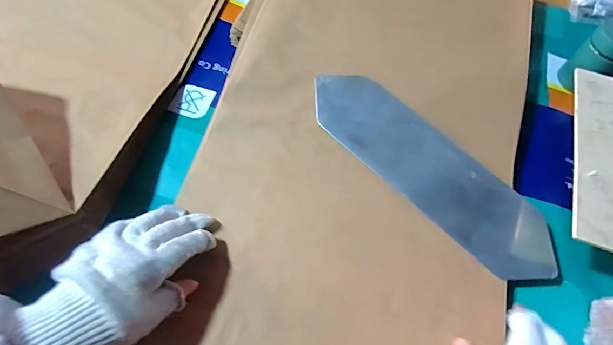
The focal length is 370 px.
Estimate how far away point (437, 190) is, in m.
0.415
